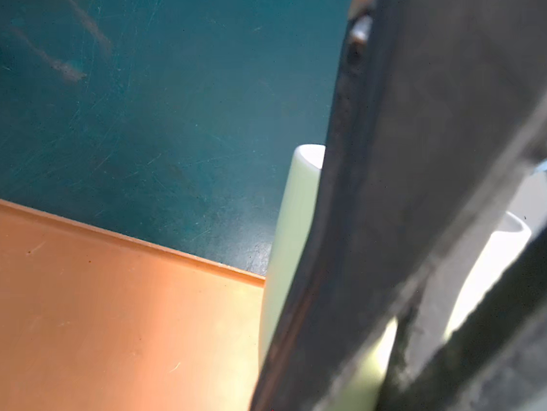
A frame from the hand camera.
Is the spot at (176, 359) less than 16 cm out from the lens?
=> No.
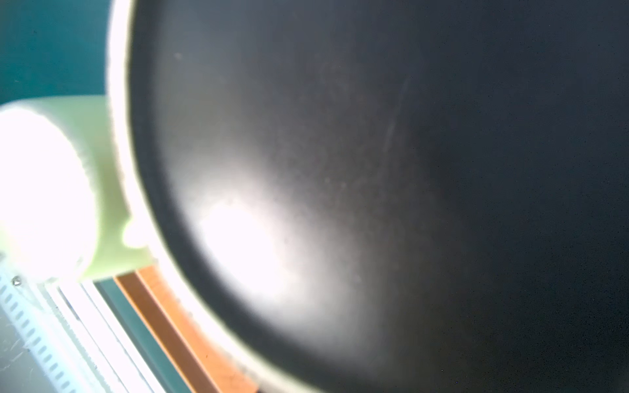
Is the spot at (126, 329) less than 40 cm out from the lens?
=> Yes.
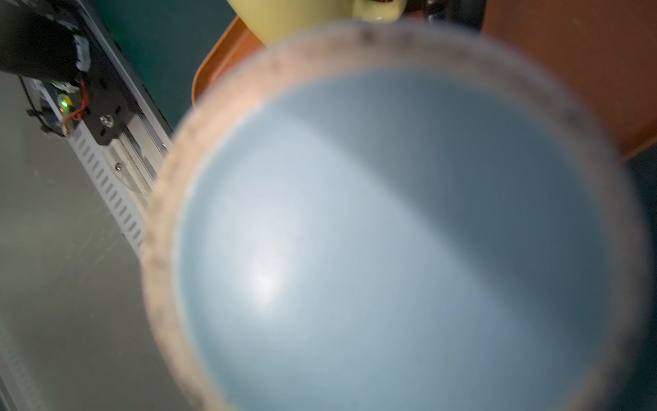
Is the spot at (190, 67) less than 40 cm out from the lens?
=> Yes.
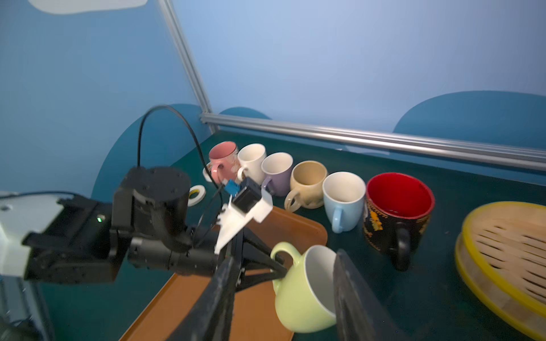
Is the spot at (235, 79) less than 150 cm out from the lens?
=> Yes.
